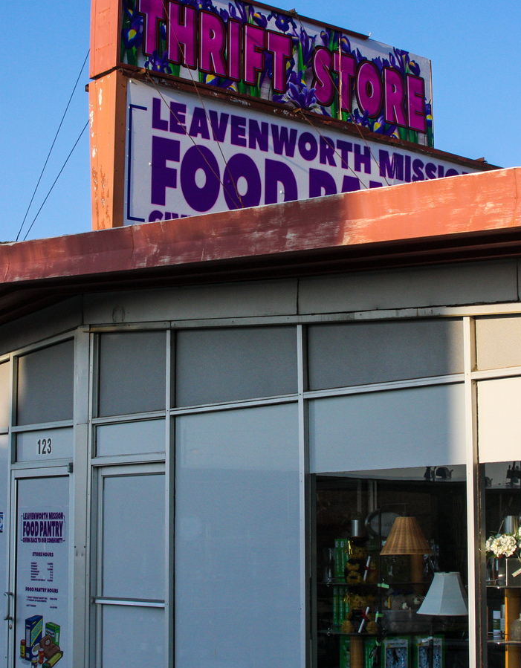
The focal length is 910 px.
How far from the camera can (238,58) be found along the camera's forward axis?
9665 mm

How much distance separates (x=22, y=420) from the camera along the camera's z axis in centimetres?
930

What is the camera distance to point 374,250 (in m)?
5.87

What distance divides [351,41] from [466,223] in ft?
20.2

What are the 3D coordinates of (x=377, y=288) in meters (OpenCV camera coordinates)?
(0.82, -0.32, 6.40)

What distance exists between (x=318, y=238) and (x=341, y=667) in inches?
117

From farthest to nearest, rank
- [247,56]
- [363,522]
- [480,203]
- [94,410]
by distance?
[247,56] → [94,410] → [363,522] → [480,203]

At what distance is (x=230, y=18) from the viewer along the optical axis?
31.8 feet

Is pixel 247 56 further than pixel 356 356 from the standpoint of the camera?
Yes

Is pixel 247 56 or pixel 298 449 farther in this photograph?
pixel 247 56

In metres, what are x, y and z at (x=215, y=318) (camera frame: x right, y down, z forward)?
(-0.36, -0.13, 7.32)

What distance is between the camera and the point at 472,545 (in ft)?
18.5

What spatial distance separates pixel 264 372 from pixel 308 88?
4419 mm

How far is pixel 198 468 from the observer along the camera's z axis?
7.32 m

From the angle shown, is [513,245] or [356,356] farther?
[356,356]

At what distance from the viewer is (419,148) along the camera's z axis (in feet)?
36.2

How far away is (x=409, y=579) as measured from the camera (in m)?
6.08

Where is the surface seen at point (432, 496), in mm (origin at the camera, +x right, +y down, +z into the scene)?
(1109, 1047, 5885)

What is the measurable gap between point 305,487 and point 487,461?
1.43 m

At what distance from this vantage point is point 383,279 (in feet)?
20.9

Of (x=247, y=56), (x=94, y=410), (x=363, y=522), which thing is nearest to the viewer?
(x=363, y=522)

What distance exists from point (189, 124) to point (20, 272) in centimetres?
263

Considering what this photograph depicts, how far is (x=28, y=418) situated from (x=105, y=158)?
2.71m
